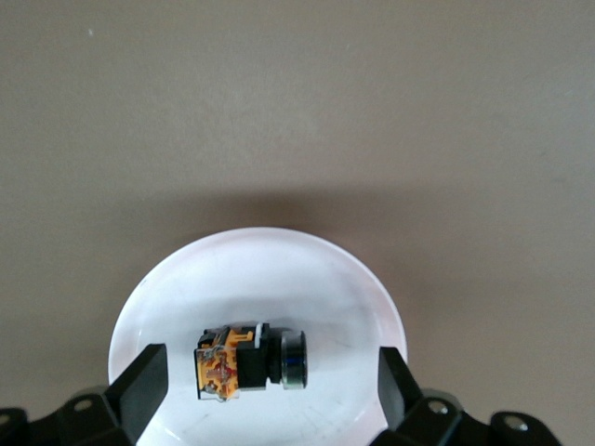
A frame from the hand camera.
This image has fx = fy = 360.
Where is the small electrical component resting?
It is lying on a round white dish.

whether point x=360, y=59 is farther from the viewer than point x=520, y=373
No

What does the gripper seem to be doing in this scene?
It seems to be getting ready to pick up a small electrical part, or to have just put it down.

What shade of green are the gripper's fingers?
They aren't green; they're black.

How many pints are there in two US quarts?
Four pints

